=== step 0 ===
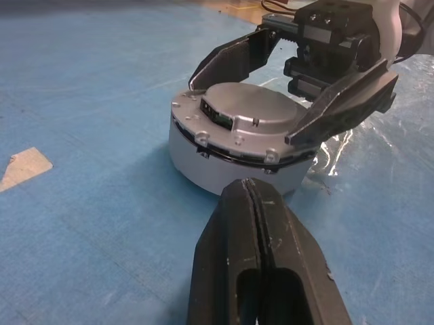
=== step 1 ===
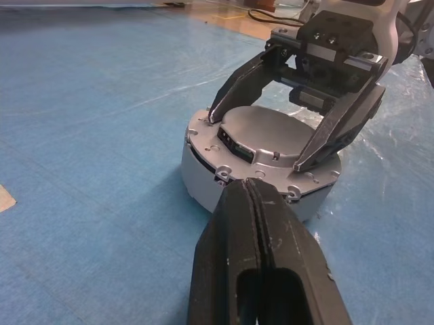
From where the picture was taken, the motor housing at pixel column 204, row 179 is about 14.0 centimetres away.
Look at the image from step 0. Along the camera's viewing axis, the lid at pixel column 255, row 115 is 14.0 centimetres out.
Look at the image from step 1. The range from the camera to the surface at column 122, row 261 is 12.6 centimetres.
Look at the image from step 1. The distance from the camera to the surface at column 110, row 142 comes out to 20.0 centimetres.
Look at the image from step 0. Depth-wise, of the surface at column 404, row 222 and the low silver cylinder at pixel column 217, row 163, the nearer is the low silver cylinder at pixel column 217, row 163.
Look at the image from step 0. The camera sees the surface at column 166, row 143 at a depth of 19.3 centimetres.
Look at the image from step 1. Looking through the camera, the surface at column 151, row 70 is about 33.5 centimetres away.
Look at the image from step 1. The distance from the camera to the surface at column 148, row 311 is 11.1 centimetres.
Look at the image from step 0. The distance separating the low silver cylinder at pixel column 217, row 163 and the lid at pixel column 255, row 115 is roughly 3.2 centimetres.
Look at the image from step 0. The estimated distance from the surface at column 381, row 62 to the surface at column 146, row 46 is 29.9 centimetres.
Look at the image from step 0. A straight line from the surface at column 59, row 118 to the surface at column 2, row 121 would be 3.5 centimetres long.
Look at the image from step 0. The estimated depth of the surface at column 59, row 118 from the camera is 19.4 centimetres.
